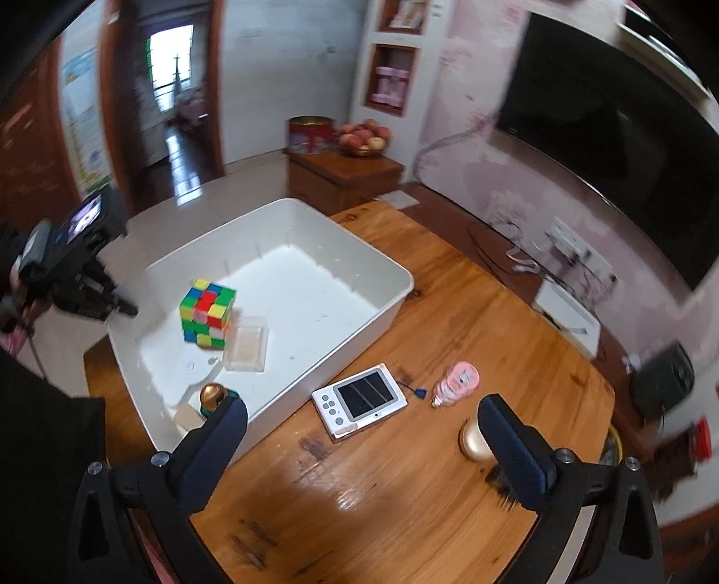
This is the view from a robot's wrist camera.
Between the dark screen located at x=360, y=400 and the red tin located at x=310, y=133, the one that comes first in depth is the dark screen.
Given the wooden table located at x=405, y=485 and the white bin located at x=387, y=265, the farther one from the lens is the white bin.
The pink bottle located at x=456, y=382 is at a depth of 325 millimeters.
The distance from the spot at x=209, y=452 to the dark screen located at x=360, y=400 is 224 millimeters.
Between the spot at x=472, y=133 and the colourful puzzle cube located at x=208, y=315, the lens is nearest to the colourful puzzle cube located at x=208, y=315.
